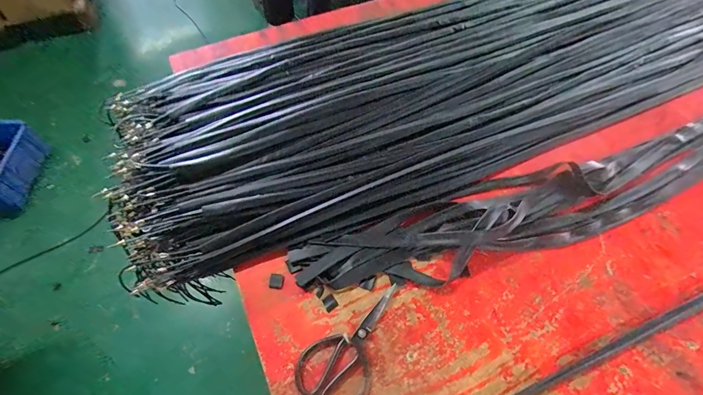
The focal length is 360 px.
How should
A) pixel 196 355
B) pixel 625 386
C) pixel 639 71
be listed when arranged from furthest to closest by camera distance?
pixel 196 355 > pixel 639 71 > pixel 625 386

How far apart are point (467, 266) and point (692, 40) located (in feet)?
3.105

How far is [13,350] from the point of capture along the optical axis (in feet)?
4.213

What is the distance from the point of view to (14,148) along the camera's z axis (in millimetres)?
1741

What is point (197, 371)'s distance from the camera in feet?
4.187

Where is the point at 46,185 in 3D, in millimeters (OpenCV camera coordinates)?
(-1305, -53, 1523)

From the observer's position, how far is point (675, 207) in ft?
2.414

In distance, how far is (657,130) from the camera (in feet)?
2.747

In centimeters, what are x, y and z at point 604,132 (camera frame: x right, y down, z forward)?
(58.6, -15.0, 82.5)

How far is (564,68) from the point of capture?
0.912 m

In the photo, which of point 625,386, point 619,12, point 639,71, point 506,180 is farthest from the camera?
point 619,12

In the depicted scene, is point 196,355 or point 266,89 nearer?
point 266,89

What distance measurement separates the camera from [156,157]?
28.35 inches

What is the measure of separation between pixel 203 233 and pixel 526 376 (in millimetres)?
609

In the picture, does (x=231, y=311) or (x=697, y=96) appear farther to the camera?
(x=231, y=311)

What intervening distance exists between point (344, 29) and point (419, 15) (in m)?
0.235

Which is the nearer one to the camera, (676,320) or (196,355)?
(676,320)

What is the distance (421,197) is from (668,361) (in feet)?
1.630

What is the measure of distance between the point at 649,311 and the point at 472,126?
1.560 feet

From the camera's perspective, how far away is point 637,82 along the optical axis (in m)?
0.897

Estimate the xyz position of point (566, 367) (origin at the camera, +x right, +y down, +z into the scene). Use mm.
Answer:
(355, 281, 587)

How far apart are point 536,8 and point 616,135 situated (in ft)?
1.671

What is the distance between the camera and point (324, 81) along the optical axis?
0.865 metres
